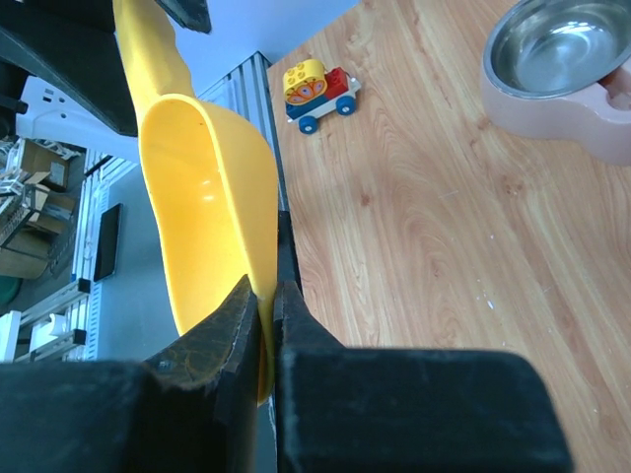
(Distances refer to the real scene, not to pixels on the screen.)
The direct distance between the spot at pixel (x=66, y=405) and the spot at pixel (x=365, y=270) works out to 49.1 cm.
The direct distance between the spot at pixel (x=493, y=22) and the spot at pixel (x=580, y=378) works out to 41.2 cm.
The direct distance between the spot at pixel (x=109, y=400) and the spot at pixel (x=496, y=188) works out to 47.9 cm.
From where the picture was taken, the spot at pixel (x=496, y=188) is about 45.9 cm away.
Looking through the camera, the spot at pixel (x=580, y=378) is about 36.8 cm away.
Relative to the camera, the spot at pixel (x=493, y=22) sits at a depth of 52.6 cm.
